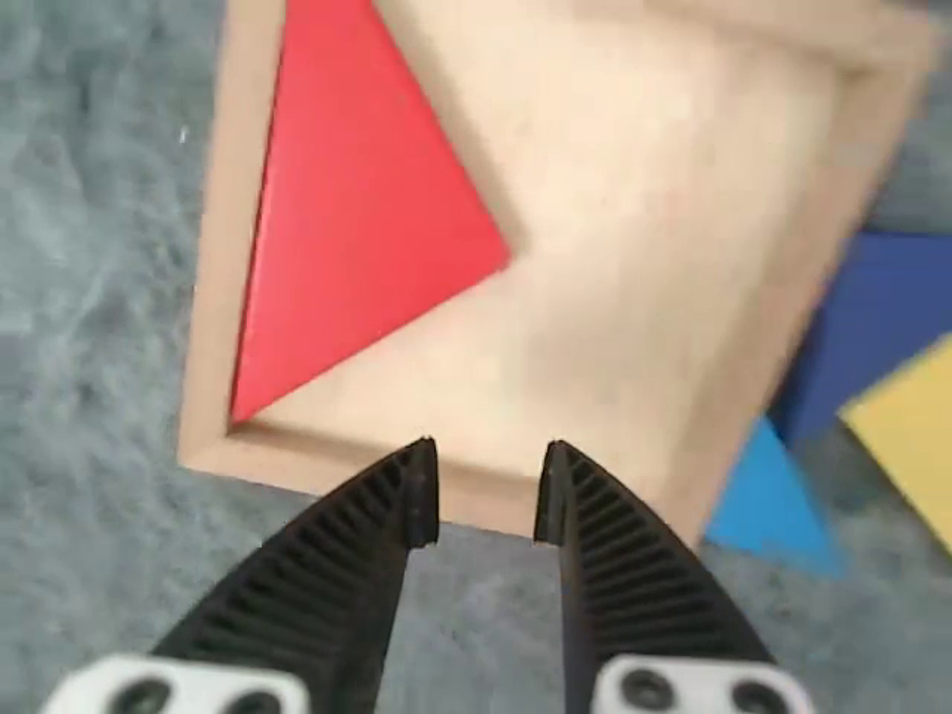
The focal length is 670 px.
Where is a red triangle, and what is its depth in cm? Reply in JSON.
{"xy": [375, 223], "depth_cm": 13.2}
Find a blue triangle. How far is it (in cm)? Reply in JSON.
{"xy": [768, 516], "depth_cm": 15.7}
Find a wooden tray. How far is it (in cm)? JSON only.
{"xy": [676, 159], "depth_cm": 13.0}
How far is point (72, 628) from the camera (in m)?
0.173
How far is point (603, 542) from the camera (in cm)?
10.0
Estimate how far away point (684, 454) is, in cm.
15.3
